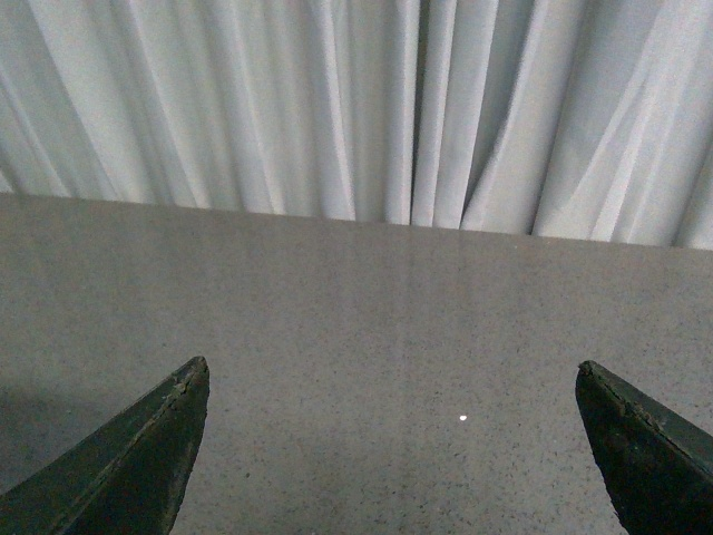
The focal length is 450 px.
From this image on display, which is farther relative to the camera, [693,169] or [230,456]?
[693,169]

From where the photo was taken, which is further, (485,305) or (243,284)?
(243,284)

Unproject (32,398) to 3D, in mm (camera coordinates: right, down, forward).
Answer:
(-304, 118, 413)

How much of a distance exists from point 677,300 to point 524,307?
181mm

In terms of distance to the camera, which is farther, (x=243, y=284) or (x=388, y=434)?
(x=243, y=284)

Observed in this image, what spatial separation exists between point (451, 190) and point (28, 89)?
27.79 inches

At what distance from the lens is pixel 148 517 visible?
7.6 centimetres

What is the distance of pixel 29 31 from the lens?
0.67 m

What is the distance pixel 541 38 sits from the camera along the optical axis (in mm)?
491

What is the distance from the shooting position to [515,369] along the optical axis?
42.7cm

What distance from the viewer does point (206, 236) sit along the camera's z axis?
67.9 cm

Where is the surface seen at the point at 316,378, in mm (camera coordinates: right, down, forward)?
(-38, 101, 425)

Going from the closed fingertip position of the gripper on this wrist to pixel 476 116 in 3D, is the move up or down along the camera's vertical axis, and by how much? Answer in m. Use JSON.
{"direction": "up", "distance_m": 0.215}

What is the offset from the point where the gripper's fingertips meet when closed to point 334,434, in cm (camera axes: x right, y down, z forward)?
(-2.6, 11.3, 27.1)

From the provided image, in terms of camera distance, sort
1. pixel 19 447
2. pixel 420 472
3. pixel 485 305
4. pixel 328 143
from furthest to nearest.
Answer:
pixel 328 143 → pixel 485 305 → pixel 19 447 → pixel 420 472

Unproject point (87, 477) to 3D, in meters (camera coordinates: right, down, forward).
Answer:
(-0.039, 0.030, 0.063)

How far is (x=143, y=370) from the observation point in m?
0.44

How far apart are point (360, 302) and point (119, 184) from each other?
1.741 ft

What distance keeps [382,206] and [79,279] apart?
43.6cm

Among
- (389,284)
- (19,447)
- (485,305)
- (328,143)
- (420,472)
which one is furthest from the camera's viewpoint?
(328,143)

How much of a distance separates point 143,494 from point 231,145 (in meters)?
0.69

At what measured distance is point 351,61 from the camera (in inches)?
22.83

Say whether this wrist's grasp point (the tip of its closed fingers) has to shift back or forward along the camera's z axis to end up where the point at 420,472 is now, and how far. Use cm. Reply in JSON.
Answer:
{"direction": "forward", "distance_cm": 24.0}

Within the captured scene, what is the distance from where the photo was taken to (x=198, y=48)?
2.042 ft

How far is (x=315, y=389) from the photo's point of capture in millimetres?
414

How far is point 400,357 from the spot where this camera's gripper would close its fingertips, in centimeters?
35.4

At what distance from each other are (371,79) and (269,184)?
0.23 m
